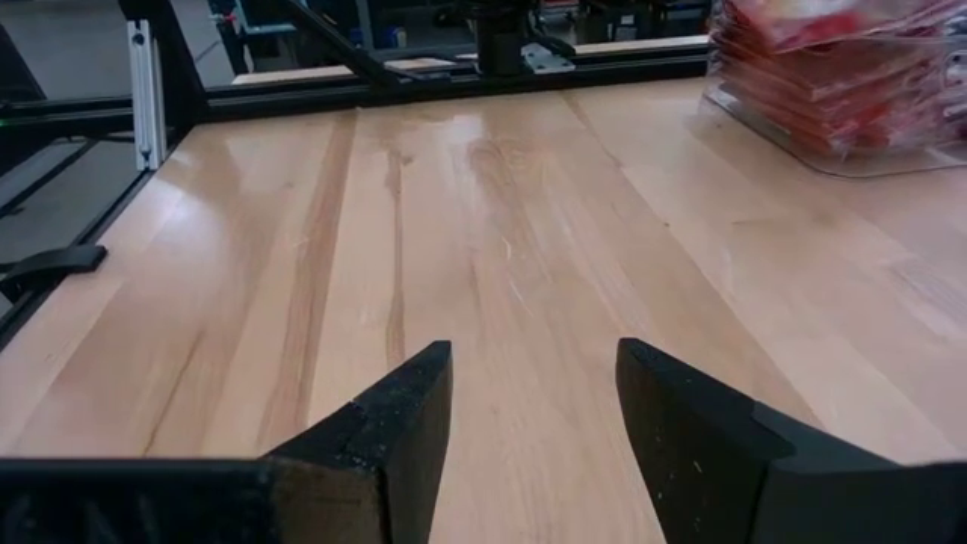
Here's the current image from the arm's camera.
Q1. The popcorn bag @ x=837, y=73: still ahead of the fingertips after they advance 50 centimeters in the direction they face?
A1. no

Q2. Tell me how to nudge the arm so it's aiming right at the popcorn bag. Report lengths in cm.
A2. right 25.0 centimeters, up 6.9 centimeters

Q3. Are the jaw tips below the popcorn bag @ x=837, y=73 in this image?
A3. yes

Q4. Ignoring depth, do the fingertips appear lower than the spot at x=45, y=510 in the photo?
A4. no

